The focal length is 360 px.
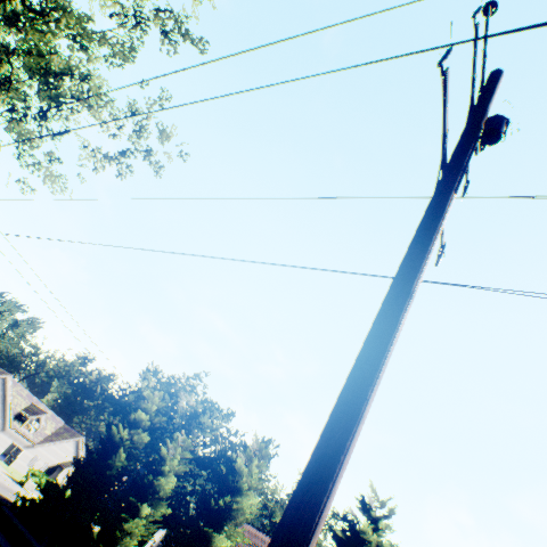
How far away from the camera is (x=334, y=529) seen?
49.5ft

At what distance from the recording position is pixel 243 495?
17.3 meters

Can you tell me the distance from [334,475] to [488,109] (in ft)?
17.4

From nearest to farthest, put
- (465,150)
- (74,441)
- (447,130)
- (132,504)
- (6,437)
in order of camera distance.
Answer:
(447,130)
(465,150)
(132,504)
(6,437)
(74,441)

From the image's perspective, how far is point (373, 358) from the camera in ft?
8.22

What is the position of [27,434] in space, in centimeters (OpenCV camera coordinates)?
(-3187, 2100, 4332)

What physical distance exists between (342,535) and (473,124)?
16.9m

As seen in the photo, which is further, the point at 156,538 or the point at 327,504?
the point at 156,538

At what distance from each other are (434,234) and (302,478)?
2.45m

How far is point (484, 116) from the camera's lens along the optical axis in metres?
5.13

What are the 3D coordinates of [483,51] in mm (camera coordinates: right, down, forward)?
(2956, -3110, 5721)

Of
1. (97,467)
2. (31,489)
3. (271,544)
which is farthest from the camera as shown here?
(31,489)

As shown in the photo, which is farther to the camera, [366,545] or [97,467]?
[97,467]

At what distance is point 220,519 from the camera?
1623 centimetres

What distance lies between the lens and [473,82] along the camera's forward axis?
526 cm

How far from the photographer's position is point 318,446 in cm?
211

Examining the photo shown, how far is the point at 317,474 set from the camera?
1970mm

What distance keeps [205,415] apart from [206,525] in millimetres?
8886

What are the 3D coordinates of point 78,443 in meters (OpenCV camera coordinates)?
(-28.58, 25.00, 49.28)

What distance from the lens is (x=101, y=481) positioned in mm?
19694

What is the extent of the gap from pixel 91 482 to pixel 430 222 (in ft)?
77.2

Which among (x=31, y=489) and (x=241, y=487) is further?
(x=31, y=489)

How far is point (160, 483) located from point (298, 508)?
2016cm
